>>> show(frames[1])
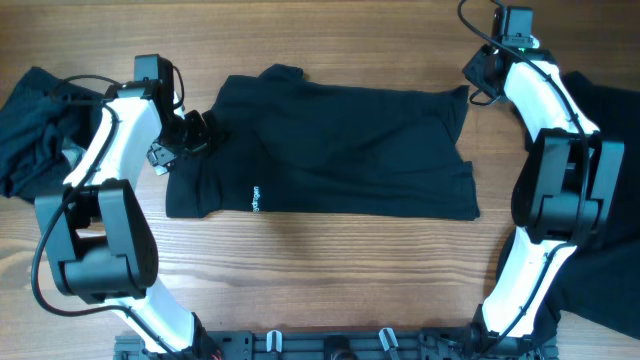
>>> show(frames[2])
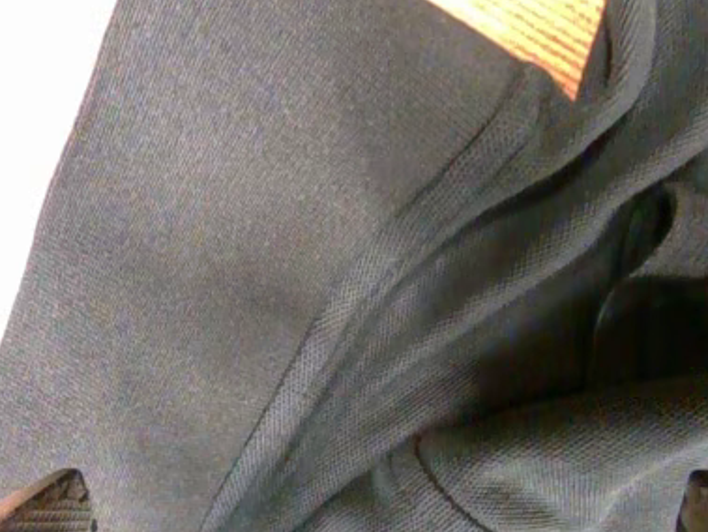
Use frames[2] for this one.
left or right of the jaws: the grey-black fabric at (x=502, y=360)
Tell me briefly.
I'd say right.
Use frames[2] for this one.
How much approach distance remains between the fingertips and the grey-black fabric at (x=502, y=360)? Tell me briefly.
Approx. 5.5 cm.
